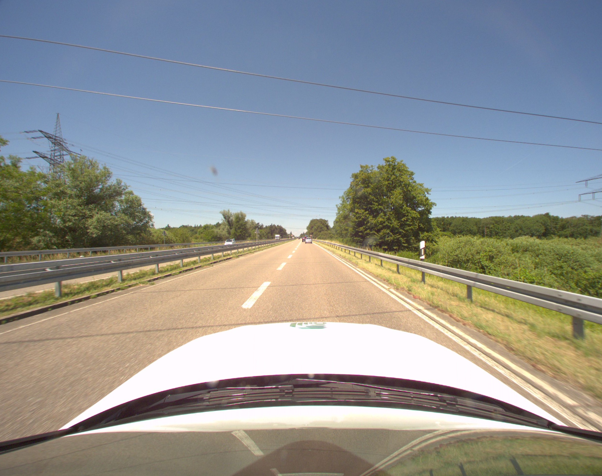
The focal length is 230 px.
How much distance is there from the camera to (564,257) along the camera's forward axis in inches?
617

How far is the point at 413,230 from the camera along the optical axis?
23.7 meters

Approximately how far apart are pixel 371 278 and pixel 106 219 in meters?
34.4

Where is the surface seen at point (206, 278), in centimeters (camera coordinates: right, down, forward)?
(-385, 160, 876)

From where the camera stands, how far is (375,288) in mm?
6562

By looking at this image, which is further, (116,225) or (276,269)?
(116,225)

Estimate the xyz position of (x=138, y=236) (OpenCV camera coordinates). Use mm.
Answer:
(-28224, 65, 38034)

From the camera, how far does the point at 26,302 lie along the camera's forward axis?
5.36m

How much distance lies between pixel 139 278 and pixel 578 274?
17.9 meters

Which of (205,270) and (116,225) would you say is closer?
(205,270)

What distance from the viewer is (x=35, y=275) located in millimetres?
5329

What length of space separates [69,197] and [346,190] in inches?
1477

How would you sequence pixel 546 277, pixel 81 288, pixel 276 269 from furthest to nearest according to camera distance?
pixel 546 277, pixel 276 269, pixel 81 288

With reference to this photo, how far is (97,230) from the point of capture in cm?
2782

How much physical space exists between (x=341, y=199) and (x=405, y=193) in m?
12.8

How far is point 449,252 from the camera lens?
16.9m

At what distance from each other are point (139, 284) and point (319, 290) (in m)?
6.12

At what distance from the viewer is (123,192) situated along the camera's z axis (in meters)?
34.5

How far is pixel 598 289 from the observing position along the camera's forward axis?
8692 millimetres

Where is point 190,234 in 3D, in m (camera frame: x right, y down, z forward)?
(-28.67, -0.47, 56.39)

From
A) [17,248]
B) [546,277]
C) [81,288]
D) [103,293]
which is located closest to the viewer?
[103,293]

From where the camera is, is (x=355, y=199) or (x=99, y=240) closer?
(x=355, y=199)

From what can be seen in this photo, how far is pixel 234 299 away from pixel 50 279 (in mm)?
4618
